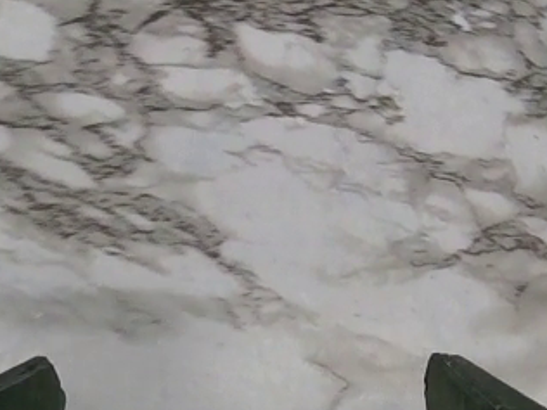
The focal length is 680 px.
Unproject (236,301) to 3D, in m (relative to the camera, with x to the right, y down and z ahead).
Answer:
(-0.012, 0.031, 0.216)

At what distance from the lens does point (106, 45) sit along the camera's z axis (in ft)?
0.748

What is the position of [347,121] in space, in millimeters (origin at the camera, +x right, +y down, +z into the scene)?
(27, -30, 252)

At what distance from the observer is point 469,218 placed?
0.845ft

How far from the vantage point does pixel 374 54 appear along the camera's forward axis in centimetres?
26.6

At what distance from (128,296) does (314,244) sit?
0.214 feet

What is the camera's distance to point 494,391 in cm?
11.4

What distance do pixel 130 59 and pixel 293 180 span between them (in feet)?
0.219

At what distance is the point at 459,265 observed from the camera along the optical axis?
0.819 ft

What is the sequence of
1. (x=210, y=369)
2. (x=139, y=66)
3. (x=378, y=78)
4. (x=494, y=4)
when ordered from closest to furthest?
1. (x=210, y=369)
2. (x=139, y=66)
3. (x=378, y=78)
4. (x=494, y=4)

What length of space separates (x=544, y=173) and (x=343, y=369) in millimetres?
123

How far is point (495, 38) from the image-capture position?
0.291 m

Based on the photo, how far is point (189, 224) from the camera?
0.218 metres

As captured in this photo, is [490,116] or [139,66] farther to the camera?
[490,116]

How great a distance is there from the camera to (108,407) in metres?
0.192

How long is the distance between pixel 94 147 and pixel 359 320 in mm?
103

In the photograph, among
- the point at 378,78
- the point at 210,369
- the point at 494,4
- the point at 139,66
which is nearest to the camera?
the point at 210,369

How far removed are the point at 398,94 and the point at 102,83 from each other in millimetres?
110

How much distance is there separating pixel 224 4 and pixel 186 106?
43 millimetres

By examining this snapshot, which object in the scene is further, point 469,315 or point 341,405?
point 469,315

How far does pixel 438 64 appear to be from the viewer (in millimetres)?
275

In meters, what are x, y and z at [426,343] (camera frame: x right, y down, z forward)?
(0.054, 0.049, 0.235)

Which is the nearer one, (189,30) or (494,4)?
(189,30)
